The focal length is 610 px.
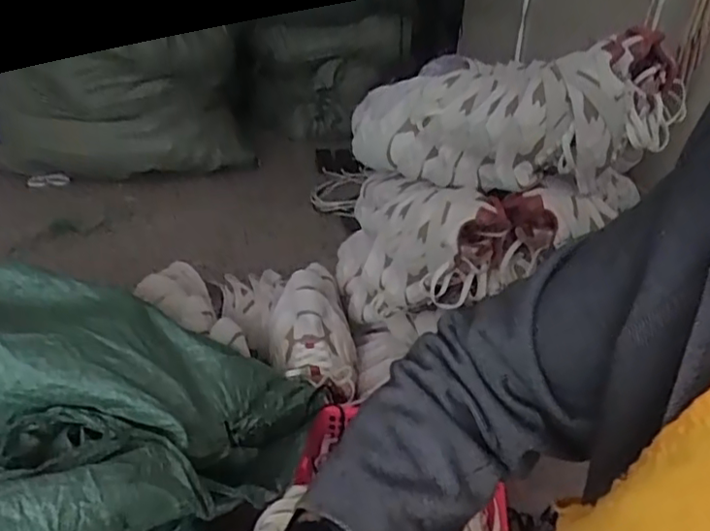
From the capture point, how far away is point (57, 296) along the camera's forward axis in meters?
0.781

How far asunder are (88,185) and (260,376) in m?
0.564

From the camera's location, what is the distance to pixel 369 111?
0.756m

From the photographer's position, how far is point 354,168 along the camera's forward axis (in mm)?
1272

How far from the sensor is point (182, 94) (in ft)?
2.762

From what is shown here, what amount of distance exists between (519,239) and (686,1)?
0.337 meters

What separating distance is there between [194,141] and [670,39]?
27.51 inches

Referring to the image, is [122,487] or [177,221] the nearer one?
[122,487]

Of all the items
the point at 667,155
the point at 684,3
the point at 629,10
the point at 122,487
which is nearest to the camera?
the point at 122,487

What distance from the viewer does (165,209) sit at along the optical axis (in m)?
1.182

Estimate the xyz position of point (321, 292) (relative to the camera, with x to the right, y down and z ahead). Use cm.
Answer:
(-5.2, 4.1, 94.4)

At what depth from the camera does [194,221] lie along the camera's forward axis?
46.99 inches

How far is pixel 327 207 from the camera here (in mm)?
1257

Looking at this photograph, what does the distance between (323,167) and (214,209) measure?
235mm

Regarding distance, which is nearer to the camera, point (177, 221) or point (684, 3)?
point (684, 3)

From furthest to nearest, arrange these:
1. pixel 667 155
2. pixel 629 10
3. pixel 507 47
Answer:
1. pixel 629 10
2. pixel 507 47
3. pixel 667 155

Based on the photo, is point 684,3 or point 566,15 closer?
point 684,3

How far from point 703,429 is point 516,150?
21.44 inches

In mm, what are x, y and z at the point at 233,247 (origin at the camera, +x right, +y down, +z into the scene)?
(-245, -36, 1227)

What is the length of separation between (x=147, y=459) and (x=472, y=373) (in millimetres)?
459

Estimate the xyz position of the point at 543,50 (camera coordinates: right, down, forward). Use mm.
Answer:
(334, -380, 1079)

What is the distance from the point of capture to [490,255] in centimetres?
81.2

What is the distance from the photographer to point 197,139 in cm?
98.9
